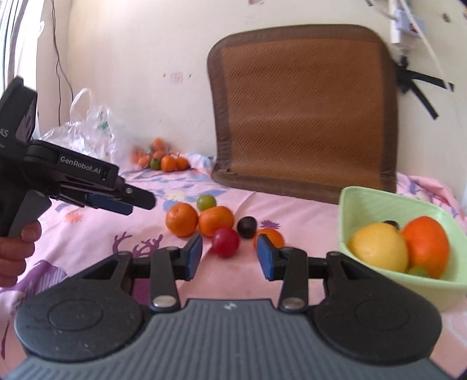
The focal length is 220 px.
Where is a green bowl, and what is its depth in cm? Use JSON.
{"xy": [379, 201], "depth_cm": 23.5}
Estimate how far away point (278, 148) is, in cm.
42.1
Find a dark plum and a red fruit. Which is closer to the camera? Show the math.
Dark plum: pixel (246, 226), depth: about 23.8 cm
Red fruit: pixel (225, 242), depth: about 20.6 cm
Depths: 20.6 < 23.8
Closer to the camera: red fruit
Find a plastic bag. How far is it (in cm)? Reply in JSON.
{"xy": [84, 131], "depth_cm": 46.7}
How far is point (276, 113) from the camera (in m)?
0.40
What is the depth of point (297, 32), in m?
0.32
